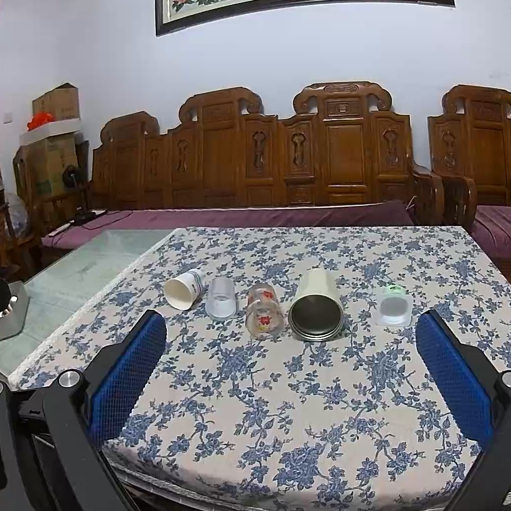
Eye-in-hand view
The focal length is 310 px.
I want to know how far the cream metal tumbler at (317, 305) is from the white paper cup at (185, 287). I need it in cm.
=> Measured point to point, the cream metal tumbler and the white paper cup at (185, 287) are 26.6 centimeters apart.
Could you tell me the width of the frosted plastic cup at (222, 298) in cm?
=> The frosted plastic cup at (222, 298) measures 6.2 centimeters across.
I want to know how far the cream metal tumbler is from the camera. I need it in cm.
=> The cream metal tumbler is at a depth of 51.0 centimeters.
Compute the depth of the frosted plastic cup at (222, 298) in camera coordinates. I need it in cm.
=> The estimated depth of the frosted plastic cup at (222, 298) from the camera is 58.5 centimeters.
